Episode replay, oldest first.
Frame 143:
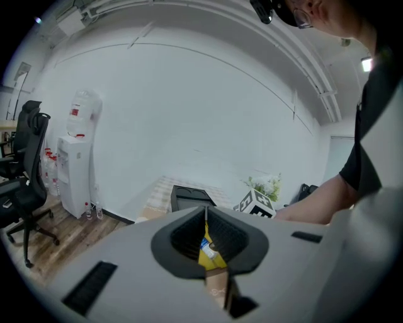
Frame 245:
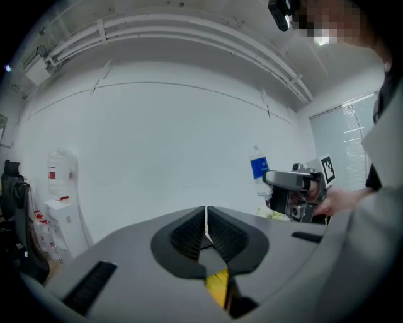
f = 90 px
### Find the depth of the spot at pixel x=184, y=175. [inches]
32.0

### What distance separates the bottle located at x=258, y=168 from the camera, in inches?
6.4

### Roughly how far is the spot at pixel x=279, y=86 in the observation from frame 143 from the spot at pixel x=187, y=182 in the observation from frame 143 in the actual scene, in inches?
71.1

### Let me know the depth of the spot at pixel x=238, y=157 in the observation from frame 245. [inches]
38.5

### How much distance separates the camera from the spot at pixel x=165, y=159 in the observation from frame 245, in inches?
30.8

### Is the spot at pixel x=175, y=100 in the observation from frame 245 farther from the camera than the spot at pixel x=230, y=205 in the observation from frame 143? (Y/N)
Y

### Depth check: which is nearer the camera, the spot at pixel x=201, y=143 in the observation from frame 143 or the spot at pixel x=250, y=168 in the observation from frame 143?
spot at pixel x=201, y=143 in the observation from frame 143

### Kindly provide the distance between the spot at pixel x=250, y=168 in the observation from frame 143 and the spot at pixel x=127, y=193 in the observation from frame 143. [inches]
54.0

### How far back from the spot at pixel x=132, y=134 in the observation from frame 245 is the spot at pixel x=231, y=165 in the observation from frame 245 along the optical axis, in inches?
8.9

